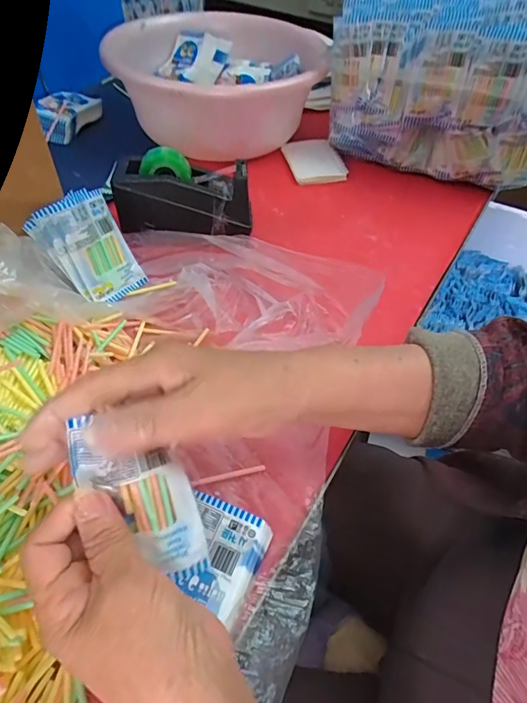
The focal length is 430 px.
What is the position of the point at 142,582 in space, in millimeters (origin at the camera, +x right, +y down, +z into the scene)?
(-56, 106, 196)

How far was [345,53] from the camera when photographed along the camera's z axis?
55.9 centimetres

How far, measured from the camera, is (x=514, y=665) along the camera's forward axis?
235mm

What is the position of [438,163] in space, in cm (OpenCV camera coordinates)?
(26.3, -28.3, 64.1)

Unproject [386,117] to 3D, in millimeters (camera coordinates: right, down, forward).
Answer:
(178, -339, 616)

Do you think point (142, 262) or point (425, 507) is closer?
point (425, 507)

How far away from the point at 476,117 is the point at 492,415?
0.49m

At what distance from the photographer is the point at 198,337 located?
405 mm

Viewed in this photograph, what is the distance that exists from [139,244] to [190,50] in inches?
16.33

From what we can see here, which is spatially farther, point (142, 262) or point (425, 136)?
point (425, 136)

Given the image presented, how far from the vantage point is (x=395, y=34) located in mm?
549

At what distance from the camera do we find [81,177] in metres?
0.60

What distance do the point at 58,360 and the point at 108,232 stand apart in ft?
0.47

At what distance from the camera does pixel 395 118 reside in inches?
24.13

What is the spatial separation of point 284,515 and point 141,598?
0.14 metres

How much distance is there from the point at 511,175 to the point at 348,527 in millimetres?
556

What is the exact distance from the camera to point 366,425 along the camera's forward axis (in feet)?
0.93

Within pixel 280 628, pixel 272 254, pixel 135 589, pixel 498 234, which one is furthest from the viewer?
pixel 498 234

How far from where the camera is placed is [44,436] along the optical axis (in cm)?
21.5

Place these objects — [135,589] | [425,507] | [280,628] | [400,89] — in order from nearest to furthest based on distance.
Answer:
[135,589]
[280,628]
[425,507]
[400,89]

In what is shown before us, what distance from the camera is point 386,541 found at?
40.6 centimetres

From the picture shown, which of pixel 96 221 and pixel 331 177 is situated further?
pixel 331 177

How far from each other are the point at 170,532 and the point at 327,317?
0.855 ft
